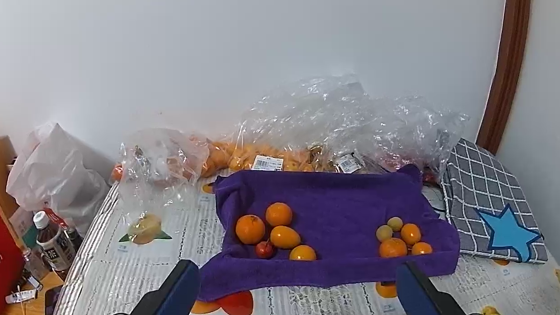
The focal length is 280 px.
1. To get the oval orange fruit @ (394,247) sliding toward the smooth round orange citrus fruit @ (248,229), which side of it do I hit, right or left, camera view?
right
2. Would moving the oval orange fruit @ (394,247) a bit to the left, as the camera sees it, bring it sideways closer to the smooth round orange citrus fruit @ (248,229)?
yes
